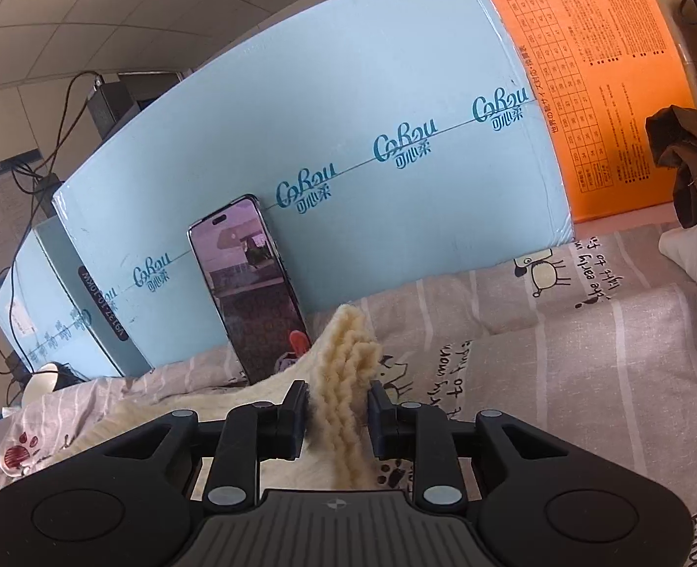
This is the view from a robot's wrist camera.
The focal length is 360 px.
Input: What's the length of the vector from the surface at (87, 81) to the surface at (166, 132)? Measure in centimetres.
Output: approximately 330.5 centimetres
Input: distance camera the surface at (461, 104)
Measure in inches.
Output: approximately 10.1 inches
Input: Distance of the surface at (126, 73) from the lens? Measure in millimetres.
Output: approximately 2705 millimetres
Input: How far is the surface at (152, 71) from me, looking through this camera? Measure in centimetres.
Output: approximately 301.8 centimetres
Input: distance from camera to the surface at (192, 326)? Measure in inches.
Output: approximately 13.4 inches
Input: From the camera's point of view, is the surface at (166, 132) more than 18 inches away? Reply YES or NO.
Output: NO
